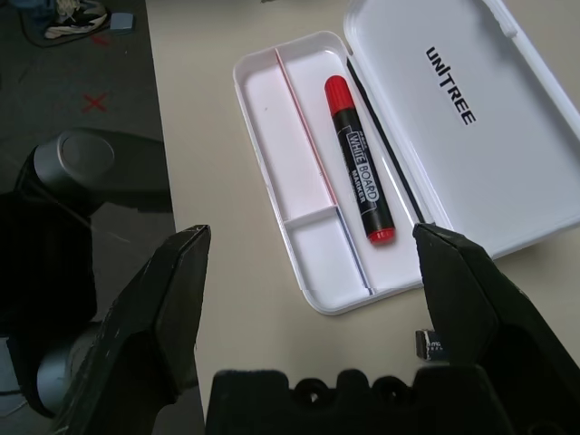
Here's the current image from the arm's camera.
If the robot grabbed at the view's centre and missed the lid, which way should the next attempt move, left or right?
right

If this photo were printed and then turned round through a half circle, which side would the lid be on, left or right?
left

